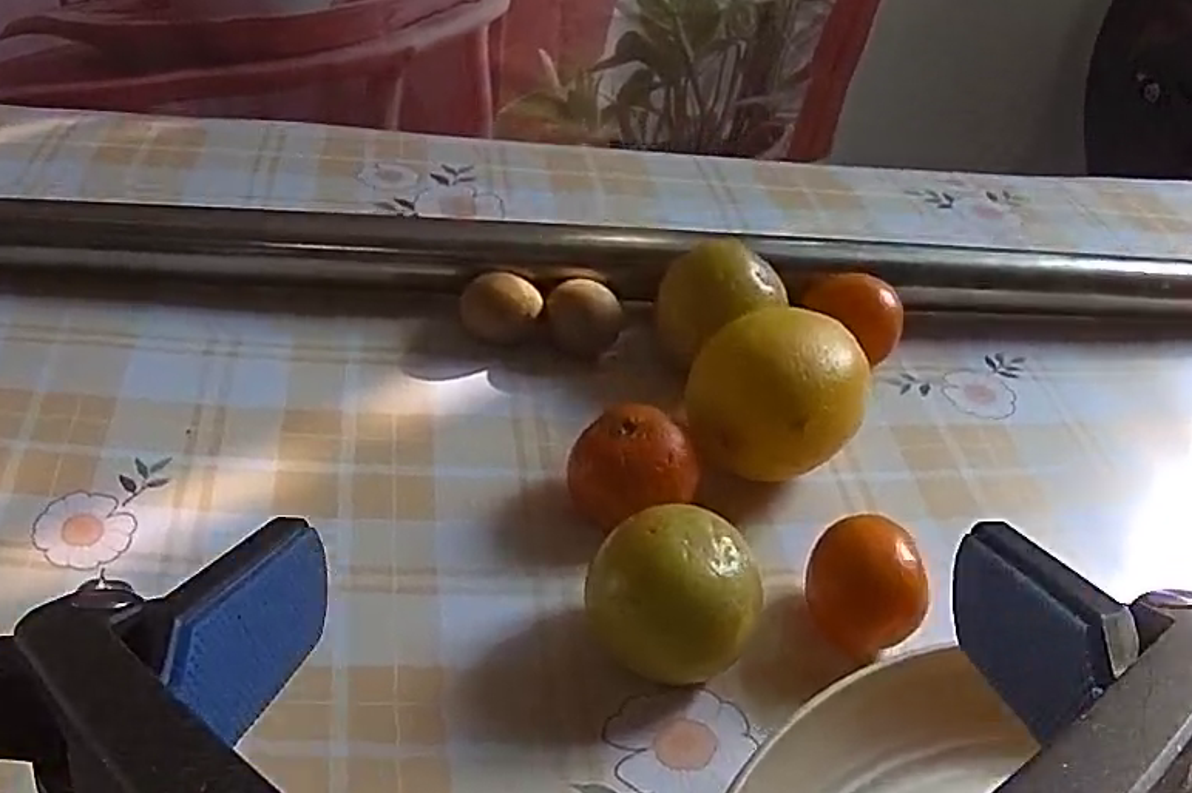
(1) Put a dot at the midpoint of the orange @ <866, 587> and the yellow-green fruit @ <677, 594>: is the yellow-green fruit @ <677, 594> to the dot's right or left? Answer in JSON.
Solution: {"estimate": "left"}
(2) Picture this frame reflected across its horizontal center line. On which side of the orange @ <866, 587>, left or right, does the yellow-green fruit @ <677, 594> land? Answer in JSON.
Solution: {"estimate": "left"}
